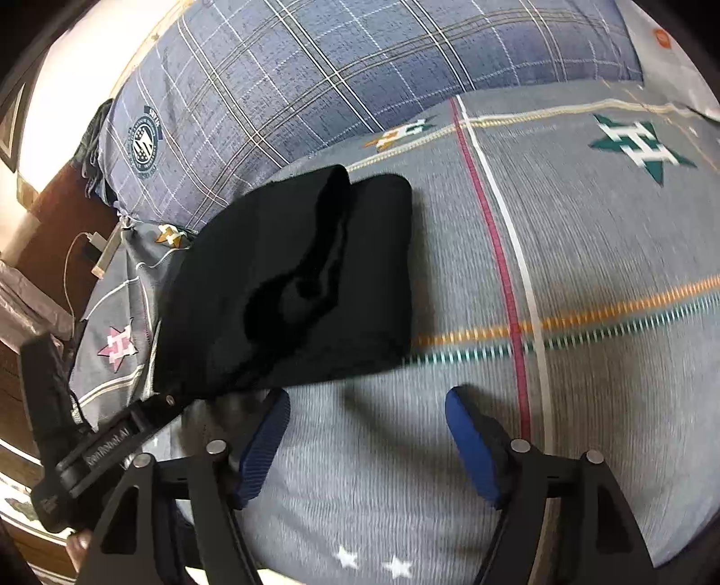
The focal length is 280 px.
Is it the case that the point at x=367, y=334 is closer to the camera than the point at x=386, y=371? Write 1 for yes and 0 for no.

1

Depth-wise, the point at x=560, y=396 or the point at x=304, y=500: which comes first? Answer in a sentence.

In the comparison between the point at x=560, y=396 and the point at x=304, y=500, the closer to the camera is the point at x=560, y=396.

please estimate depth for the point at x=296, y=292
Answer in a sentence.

The point at x=296, y=292 lies at roughly 115 mm from the camera.

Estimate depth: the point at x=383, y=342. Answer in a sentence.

Looking through the camera, the point at x=383, y=342 is about 104 mm away.

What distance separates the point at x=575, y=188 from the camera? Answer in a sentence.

The point at x=575, y=188 lies at roughly 118 mm from the camera.

